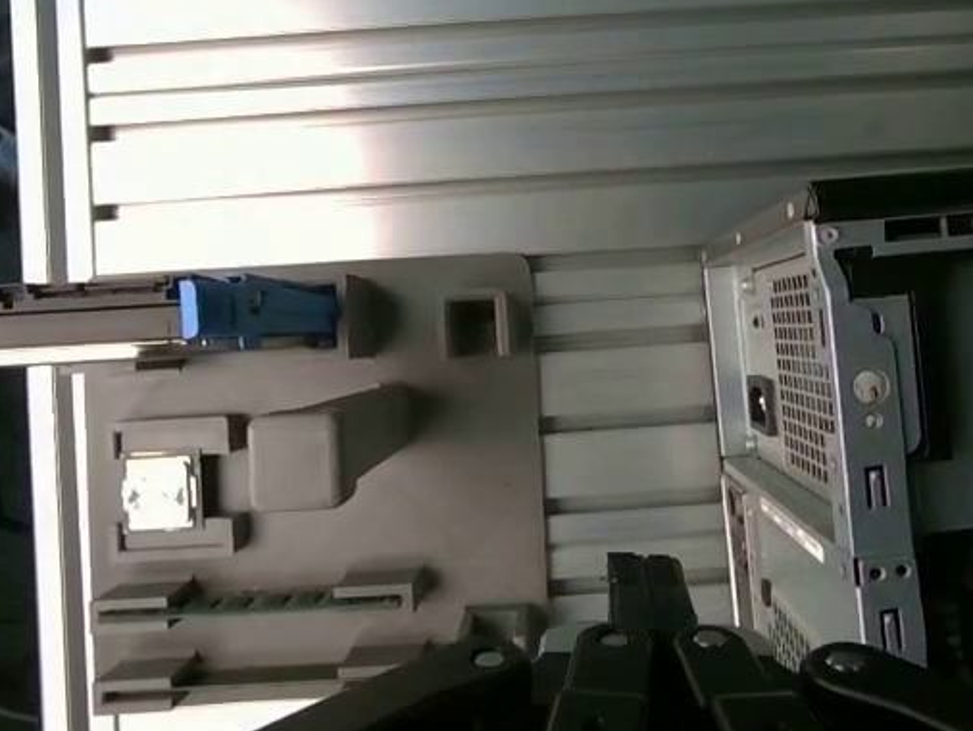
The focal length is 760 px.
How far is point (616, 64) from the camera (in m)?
0.38
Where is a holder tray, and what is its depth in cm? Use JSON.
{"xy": [483, 485], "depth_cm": 36.7}
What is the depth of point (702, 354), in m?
0.38
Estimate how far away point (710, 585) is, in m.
0.37
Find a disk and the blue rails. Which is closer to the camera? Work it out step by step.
Disk: pixel (77, 316), depth ≈ 21.9 cm
Blue rails: pixel (252, 312), depth ≈ 24.2 cm
Comparison: 21.9 < 24.2
Answer: disk
